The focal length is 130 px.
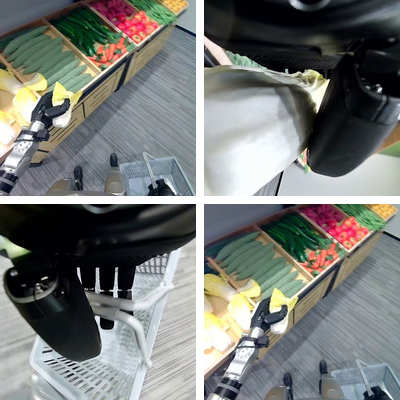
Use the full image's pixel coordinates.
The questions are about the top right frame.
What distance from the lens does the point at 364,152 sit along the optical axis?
6.2 cm

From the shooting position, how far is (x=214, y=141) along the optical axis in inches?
2.47

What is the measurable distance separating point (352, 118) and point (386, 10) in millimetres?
38

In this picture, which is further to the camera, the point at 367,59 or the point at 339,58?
the point at 339,58

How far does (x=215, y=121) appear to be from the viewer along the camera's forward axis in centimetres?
6.5

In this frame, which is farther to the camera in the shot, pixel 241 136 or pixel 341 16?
pixel 241 136

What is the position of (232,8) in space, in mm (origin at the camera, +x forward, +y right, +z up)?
(44, -23, 29)

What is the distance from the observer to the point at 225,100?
68 mm

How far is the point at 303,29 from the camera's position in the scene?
48mm

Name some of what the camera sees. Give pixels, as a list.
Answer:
- cabbage (229, 134)

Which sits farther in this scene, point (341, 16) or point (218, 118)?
point (218, 118)

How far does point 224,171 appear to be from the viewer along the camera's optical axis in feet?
0.20

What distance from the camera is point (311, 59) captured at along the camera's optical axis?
0.07 m

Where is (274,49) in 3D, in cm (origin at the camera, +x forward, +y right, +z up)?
(5.9, -1.2, 2.2)

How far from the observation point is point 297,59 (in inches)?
2.87

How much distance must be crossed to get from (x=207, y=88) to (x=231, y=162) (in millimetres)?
40

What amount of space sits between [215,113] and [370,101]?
0.07 meters

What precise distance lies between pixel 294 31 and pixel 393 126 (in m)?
0.06
